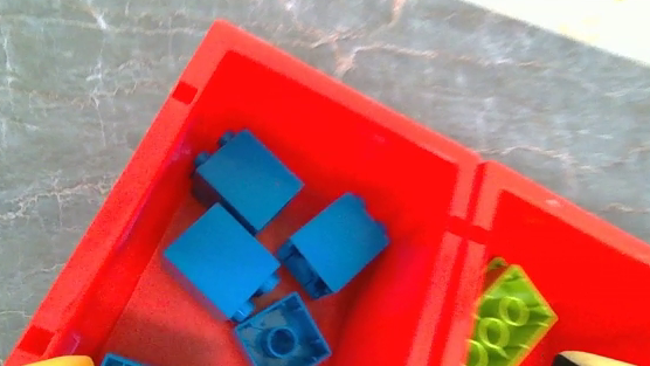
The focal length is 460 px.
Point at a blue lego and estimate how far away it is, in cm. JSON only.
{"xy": [338, 242], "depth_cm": 20.8}
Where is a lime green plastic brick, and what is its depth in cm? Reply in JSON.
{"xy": [514, 317], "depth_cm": 21.2}
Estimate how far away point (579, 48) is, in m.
0.353
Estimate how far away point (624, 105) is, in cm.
34.8
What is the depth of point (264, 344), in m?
0.198
